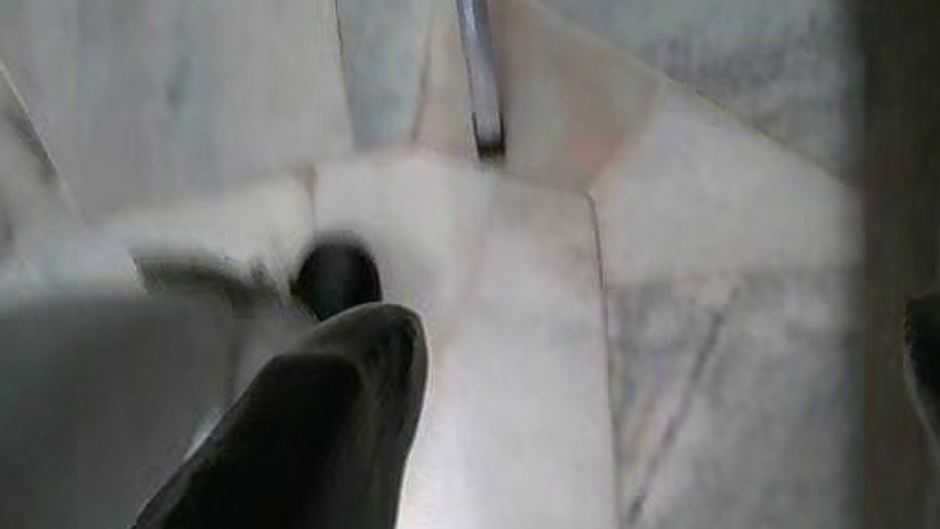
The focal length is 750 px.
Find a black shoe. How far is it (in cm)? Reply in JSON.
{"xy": [338, 281], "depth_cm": 60.3}
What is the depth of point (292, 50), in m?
0.593
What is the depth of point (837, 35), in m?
0.625
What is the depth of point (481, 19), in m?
0.481
